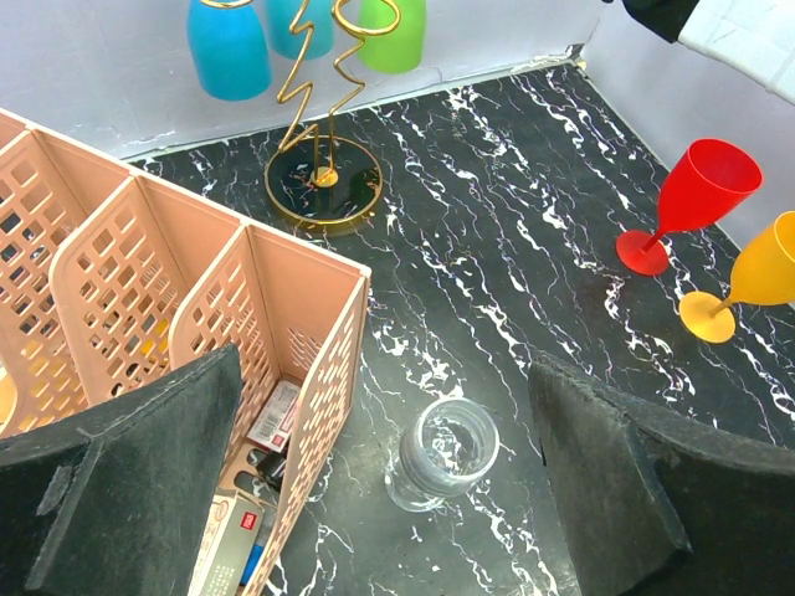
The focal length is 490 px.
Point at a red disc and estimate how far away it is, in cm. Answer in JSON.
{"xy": [652, 261], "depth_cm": 66.1}
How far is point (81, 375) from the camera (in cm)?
32.8
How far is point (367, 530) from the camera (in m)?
0.466
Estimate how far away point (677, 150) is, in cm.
76.4
